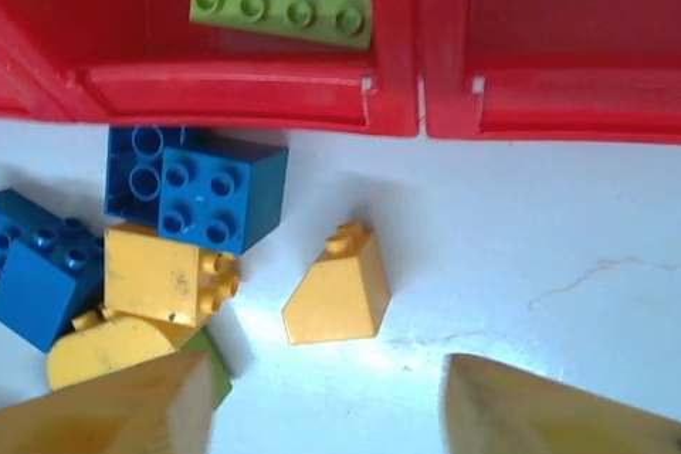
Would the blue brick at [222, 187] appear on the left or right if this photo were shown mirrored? right
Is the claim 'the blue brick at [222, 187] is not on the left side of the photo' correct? no
